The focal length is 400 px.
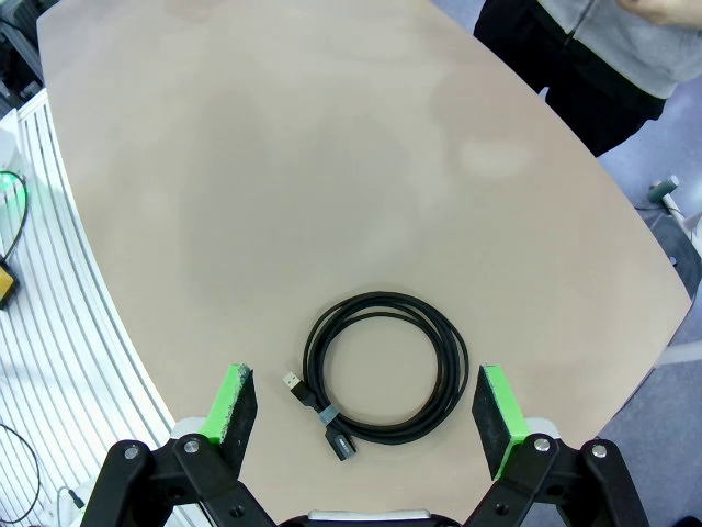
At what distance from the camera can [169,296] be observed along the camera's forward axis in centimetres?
39.2

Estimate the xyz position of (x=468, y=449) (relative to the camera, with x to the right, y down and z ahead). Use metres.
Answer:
(0.114, 0.176, 0.358)

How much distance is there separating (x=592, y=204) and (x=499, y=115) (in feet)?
0.542

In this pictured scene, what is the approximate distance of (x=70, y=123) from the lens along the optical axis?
1.488ft

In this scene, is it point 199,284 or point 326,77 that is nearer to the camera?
point 199,284

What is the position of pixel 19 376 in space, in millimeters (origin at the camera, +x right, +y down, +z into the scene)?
(-579, 179, 494)

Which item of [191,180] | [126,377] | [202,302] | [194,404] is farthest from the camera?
[126,377]

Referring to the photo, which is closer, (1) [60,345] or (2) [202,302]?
(2) [202,302]

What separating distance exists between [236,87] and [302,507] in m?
0.498

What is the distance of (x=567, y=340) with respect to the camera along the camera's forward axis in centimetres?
38.9

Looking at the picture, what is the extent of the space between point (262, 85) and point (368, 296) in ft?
1.012

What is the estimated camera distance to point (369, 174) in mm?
434

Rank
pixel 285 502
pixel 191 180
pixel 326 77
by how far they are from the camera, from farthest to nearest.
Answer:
1. pixel 326 77
2. pixel 191 180
3. pixel 285 502

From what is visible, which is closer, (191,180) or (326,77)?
(191,180)

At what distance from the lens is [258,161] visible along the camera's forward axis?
436 mm

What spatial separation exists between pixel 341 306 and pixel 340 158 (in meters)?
0.171

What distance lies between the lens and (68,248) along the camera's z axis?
0.556 metres

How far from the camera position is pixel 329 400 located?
37.0 centimetres

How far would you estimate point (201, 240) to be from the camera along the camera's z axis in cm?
40.9

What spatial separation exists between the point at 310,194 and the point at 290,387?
0.668ft

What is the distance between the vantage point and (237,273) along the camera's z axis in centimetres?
40.0

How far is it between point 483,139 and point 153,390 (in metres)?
0.559

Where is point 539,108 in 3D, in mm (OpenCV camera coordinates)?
(253, -225, 471)
